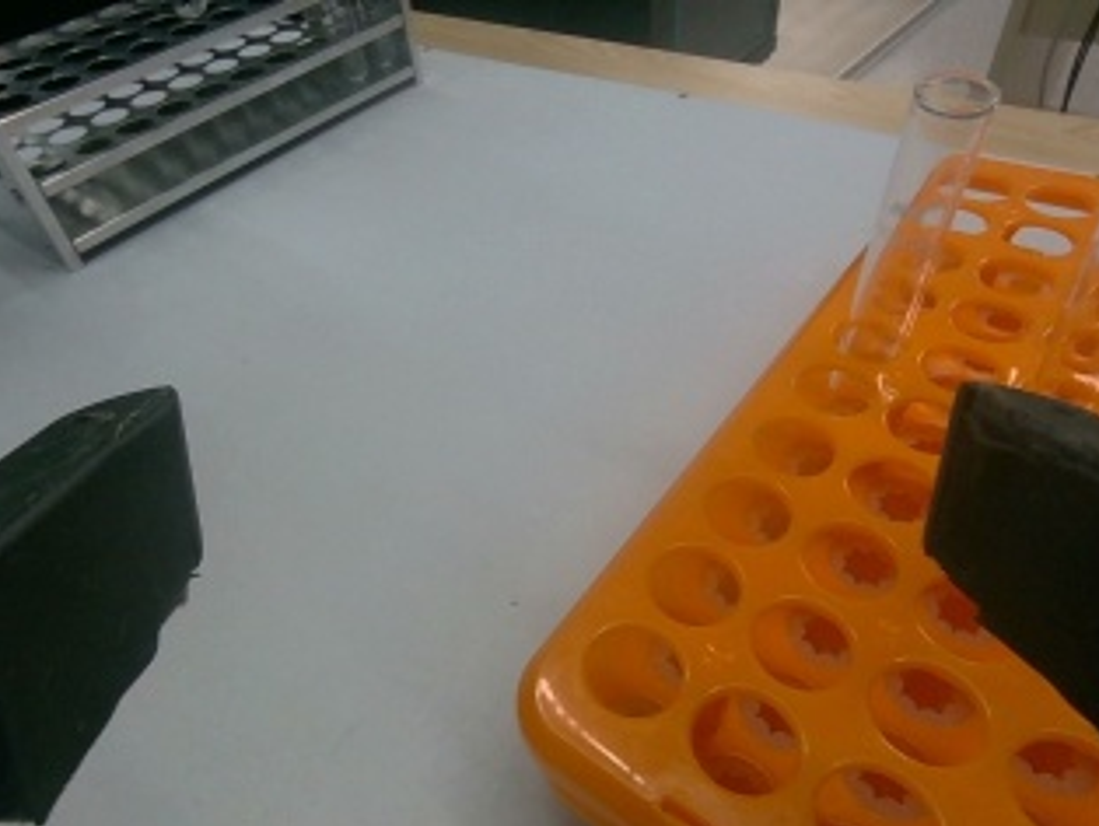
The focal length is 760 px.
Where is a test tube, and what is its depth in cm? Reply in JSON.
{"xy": [953, 103], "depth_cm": 14.4}
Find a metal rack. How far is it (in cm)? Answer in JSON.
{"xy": [96, 117], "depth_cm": 35.2}
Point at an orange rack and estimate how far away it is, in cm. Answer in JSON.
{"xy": [771, 691], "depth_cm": 13.7}
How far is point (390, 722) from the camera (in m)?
0.19
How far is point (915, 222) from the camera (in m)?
0.16
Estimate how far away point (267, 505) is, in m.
0.25
